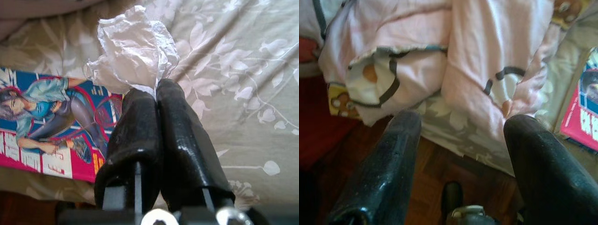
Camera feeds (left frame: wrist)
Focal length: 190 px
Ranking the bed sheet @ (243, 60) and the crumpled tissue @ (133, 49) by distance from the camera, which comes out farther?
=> the bed sheet
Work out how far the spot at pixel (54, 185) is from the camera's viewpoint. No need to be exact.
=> about 29 centimeters
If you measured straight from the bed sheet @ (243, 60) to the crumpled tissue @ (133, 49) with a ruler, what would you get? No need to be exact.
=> about 27 centimeters
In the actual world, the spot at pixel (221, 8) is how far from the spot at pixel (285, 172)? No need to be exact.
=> about 28 centimeters
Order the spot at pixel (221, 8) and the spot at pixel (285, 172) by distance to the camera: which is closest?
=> the spot at pixel (285, 172)
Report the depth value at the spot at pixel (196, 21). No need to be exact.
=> about 32 centimeters
